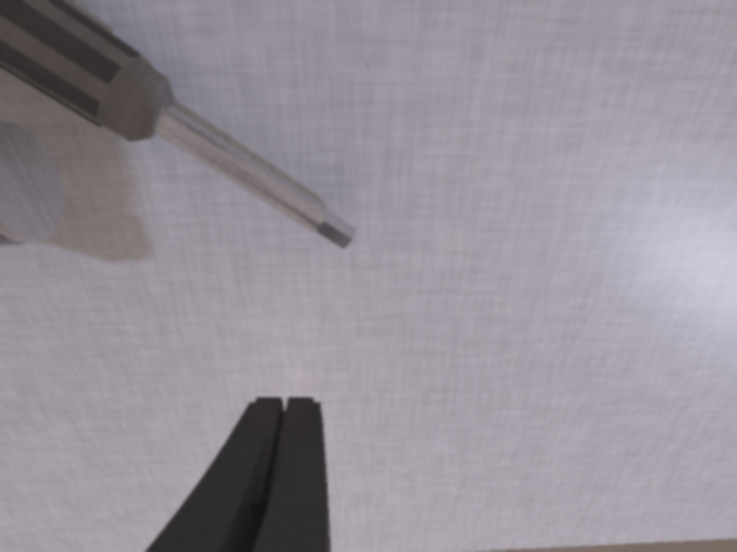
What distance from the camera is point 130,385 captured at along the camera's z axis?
0.163 m

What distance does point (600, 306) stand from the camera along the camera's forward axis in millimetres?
154

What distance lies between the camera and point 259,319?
150 millimetres

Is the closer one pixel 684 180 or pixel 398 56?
pixel 398 56

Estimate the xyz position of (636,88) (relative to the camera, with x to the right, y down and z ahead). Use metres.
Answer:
(0.070, -0.049, 0.116)

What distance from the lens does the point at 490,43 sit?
108 mm

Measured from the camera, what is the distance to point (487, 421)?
18.4 centimetres

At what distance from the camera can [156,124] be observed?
102mm

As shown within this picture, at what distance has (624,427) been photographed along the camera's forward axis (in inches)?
7.50

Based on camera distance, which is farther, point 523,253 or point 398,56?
point 523,253

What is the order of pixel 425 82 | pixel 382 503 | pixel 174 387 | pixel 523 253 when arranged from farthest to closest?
pixel 382 503, pixel 174 387, pixel 523 253, pixel 425 82

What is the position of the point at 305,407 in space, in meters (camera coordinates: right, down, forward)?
(-0.015, 0.031, 0.105)

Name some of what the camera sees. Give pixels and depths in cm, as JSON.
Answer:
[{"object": "screwdriver", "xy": [136, 101], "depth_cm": 9.5}]

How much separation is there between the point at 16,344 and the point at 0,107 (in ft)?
0.266

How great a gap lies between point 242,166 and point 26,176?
45 millimetres

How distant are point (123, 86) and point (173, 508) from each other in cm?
18.9

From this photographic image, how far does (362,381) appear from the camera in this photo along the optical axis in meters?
0.168

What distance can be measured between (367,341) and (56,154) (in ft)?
0.350
